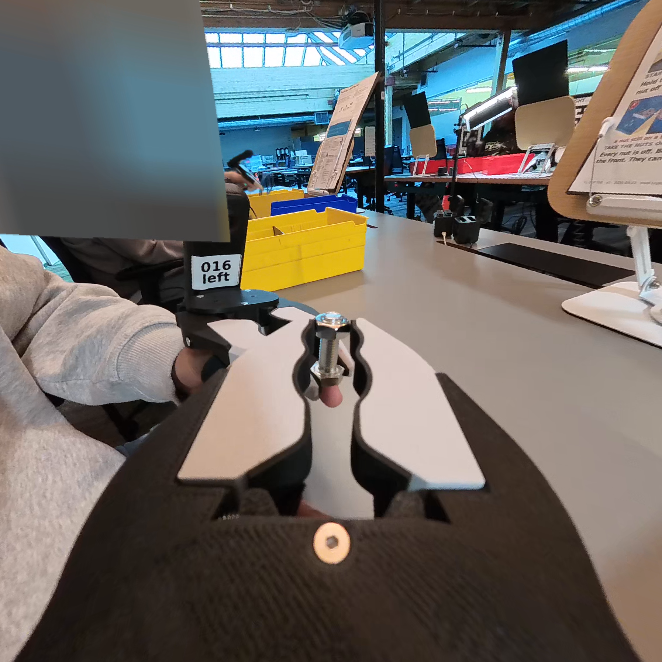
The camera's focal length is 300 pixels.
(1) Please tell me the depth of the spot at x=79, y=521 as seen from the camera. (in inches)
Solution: The spot at x=79, y=521 sits about 8.3 inches away.
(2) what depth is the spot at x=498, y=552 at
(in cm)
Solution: It's 5.2 centimetres away.
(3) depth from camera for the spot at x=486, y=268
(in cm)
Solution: Somewhere near 56.8 centimetres.
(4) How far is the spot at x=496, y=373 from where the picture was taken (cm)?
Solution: It's about 30.9 centimetres away.
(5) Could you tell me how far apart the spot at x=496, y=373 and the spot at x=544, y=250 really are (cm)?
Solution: ~47.5 centimetres
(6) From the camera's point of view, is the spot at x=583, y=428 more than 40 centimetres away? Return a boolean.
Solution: False
